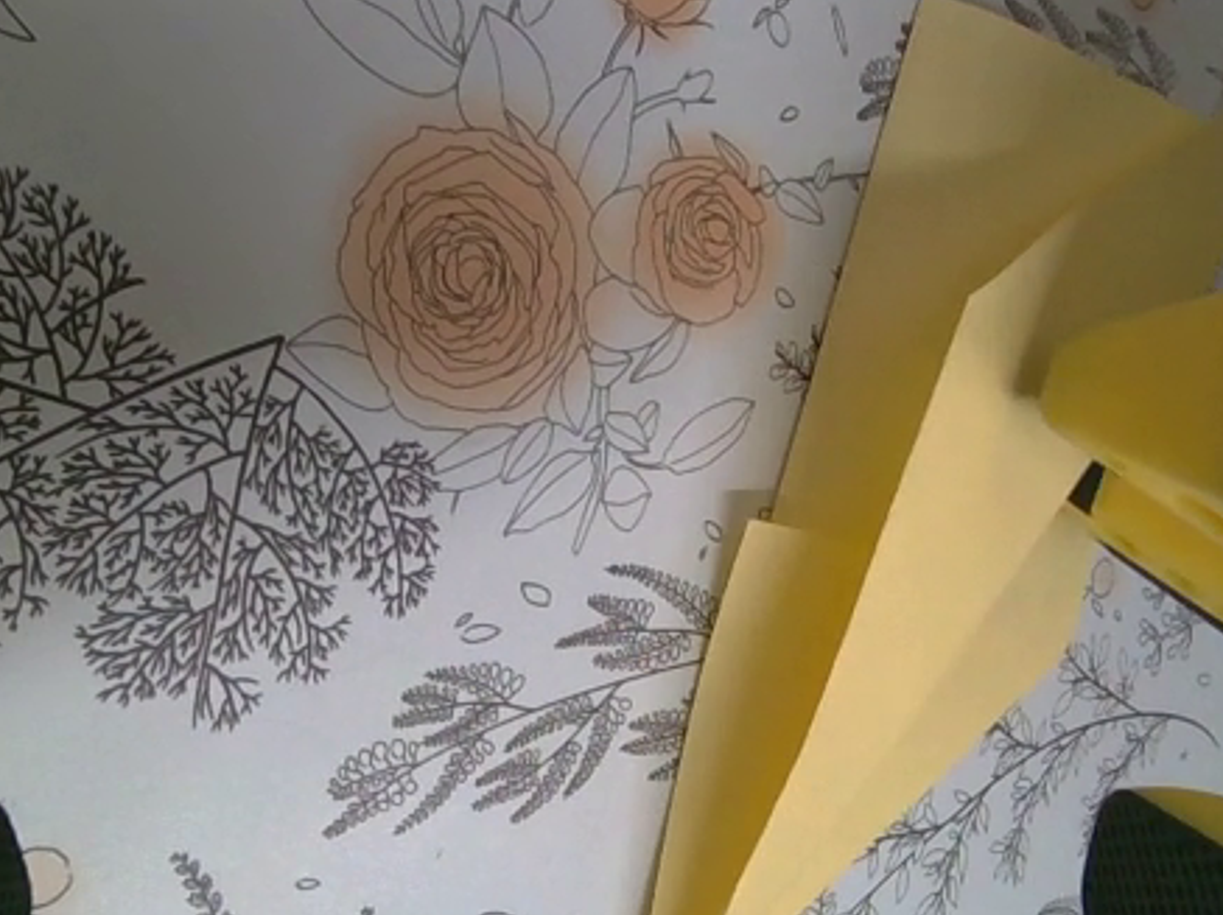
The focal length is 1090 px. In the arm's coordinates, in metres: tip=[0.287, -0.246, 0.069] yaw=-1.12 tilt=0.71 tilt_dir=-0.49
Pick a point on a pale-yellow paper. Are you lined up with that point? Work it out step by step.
Pale-yellow paper: at (1028, 186)
Going straight down, the gripper lands at: (302, 699)
Offset right in the picture ~ 0.142 m
Offset up in the picture ~ 0.075 m
Picture right, in the arm's axes = (cos(yaw), sin(yaw)) = (cos(-1.12), sin(-1.12)) = (0.436, -0.900)
Picture up, in the arm's axes = (-sin(yaw), cos(yaw)) = (0.900, 0.436)
Move = offset right * picture right + offset up * picture up = 0.142 * (0.436, -0.900) + 0.075 * (0.900, 0.436) = (0.129, -0.095) m
Target = tip + move = (0.287, -0.246) + (0.129, -0.095) = (0.416, -0.341) m
Distance to move = sqrt(0.129**2 + (-0.095)**2) = 0.160 m
Lined up (within 0.02 m)? 0.160 >= 0.02, so no
